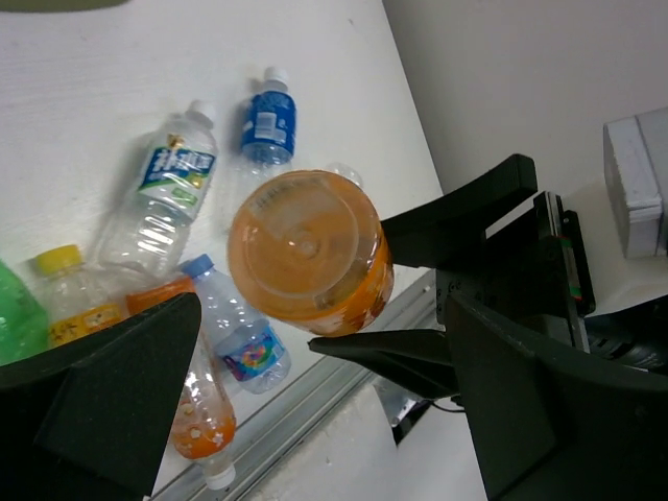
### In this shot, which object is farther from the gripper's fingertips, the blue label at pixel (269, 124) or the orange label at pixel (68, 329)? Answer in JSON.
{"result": "blue label"}

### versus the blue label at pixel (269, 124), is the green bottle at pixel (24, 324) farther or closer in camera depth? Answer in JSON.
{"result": "closer"}

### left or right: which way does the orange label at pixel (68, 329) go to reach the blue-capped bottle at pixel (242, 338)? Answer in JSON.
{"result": "right"}

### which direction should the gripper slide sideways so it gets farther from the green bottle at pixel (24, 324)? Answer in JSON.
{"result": "right"}

